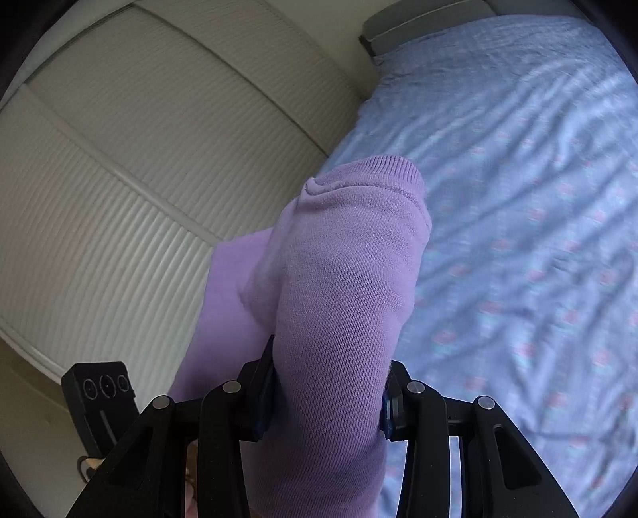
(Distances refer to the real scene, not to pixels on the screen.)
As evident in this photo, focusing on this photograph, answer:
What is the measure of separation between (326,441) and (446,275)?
0.297 m

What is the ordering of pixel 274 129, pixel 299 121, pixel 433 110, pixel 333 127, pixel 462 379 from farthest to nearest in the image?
pixel 333 127 > pixel 299 121 > pixel 274 129 > pixel 433 110 > pixel 462 379

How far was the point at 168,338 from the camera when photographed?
71.1 centimetres

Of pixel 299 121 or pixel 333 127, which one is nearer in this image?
pixel 299 121

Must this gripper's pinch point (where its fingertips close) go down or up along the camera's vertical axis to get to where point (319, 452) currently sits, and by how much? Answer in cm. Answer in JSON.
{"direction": "down", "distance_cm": 2.7}

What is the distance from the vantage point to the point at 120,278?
0.604m

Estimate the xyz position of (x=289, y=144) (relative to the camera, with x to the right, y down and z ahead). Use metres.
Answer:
(-0.157, -0.612, 1.040)

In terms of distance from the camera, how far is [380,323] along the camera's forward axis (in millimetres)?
82

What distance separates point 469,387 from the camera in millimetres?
220

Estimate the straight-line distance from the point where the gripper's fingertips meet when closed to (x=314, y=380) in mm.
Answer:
52

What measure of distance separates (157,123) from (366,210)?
101.7 centimetres

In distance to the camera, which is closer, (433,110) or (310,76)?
(433,110)

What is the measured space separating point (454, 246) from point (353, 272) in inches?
11.74

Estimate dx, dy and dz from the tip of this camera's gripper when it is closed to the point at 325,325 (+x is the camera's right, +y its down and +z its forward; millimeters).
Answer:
(0, -19, -47)

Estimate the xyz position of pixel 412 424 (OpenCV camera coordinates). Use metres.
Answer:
(0.029, 0.049, 0.065)

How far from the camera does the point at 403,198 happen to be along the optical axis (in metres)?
0.097

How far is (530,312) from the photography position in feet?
0.657

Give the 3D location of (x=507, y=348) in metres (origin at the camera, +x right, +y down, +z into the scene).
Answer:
(0.205, 0.083, 0.207)

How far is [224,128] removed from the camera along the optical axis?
82.9cm

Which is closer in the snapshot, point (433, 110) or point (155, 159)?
point (433, 110)

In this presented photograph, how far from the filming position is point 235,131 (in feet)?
2.819

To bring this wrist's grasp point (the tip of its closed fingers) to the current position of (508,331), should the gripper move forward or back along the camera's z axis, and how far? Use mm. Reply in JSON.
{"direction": "forward", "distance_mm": 84}

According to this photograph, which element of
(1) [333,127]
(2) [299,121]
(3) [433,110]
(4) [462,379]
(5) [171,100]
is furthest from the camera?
(1) [333,127]

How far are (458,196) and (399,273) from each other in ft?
1.171

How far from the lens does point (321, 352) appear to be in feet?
0.261

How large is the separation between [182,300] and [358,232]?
0.831 meters

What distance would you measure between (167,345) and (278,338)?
0.838m
